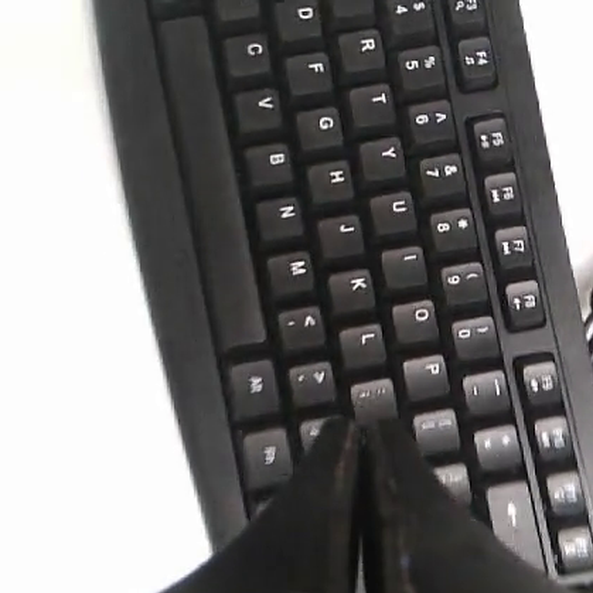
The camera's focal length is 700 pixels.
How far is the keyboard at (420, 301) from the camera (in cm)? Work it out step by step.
Actual size: about 14.3 cm
Endpoints: (162, 355), (571, 271)
Apparent size = sqrt((571 - 162)^2 + (355 - 271)^2) = 418 px
Distance = focal length * actual size / apparent size = 700 * 14.3 / 418 = 23.9 cm
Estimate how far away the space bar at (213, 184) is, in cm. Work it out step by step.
Actual size: about 1.6 cm
Endpoints: (188, 189), (235, 180)
Apparent size = sqrt((235 - 188)^2 + (189 - 180)^2) = 48 px
Distance = focal length * actual size / apparent size = 700 * 1.6 / 48 = 23.3 cm
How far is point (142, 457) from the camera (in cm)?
24.5
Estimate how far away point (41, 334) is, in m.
0.245
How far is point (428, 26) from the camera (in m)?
0.236
